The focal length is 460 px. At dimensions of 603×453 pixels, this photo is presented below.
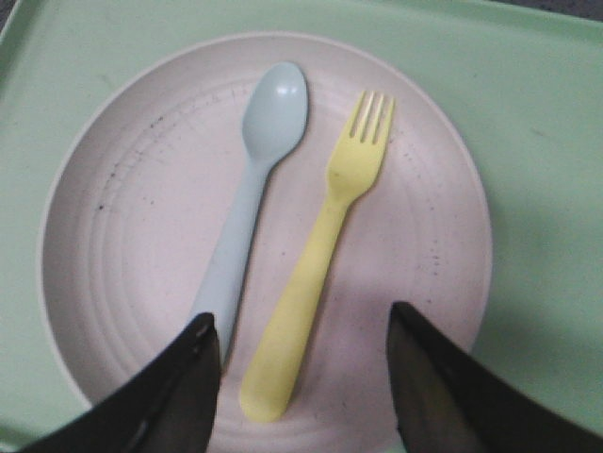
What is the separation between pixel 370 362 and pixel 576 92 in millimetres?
176

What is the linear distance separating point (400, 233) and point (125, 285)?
139 millimetres

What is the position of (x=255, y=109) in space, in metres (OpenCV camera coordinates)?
(-0.023, -0.056, 0.245)

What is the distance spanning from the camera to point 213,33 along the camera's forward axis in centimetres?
26.7

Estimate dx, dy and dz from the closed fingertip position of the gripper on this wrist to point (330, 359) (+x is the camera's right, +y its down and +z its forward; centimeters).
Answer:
(1.2, 3.5, 10.0)

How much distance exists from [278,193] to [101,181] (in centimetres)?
9.0

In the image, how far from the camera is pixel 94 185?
234 millimetres

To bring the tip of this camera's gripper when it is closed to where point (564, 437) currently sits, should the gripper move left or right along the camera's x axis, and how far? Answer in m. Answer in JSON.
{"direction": "right", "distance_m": 0.032}

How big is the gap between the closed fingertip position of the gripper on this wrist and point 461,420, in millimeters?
52

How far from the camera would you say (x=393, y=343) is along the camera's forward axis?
0.360ft

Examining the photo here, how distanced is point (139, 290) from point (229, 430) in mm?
78

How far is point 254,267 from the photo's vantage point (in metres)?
0.23

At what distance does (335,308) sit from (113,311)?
10.6 centimetres

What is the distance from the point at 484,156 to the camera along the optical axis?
24.0 cm

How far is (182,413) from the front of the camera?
83 mm

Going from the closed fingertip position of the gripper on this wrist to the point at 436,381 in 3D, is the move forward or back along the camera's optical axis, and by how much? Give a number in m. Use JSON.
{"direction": "back", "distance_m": 0.035}

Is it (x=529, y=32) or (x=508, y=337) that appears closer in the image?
(x=508, y=337)

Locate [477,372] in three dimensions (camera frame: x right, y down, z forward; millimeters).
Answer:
(31, 27, 81)

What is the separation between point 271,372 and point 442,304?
83 mm

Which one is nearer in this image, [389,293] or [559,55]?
[389,293]

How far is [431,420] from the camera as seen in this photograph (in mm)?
86

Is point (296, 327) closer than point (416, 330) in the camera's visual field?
No

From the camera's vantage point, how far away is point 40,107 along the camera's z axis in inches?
10.29

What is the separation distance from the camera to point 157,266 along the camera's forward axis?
231 millimetres

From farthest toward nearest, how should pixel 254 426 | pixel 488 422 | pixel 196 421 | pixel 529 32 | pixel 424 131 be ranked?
pixel 529 32 → pixel 424 131 → pixel 254 426 → pixel 196 421 → pixel 488 422

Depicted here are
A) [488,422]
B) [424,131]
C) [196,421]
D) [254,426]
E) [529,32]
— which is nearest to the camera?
[488,422]

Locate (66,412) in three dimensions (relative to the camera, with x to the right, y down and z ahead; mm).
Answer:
(-107, 90, 215)
